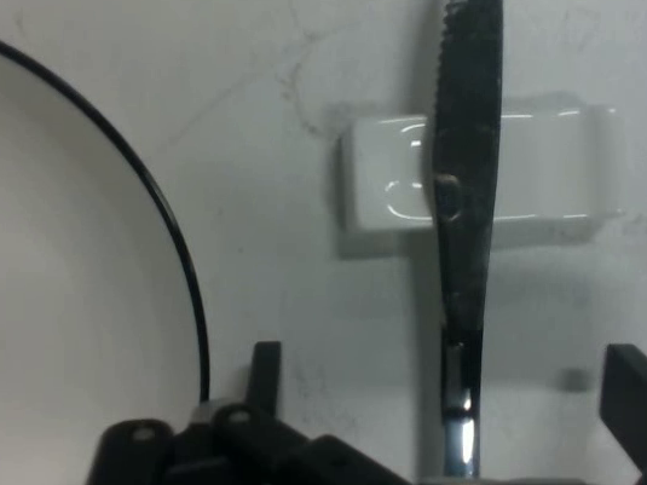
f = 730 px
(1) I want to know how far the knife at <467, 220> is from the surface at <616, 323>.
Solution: approx. 0.054 meters
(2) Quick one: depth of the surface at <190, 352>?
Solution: approx. 0.196 meters
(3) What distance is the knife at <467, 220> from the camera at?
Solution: approx. 0.188 meters
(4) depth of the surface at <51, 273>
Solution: approx. 0.196 meters
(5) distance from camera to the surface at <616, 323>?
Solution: approx. 0.203 meters
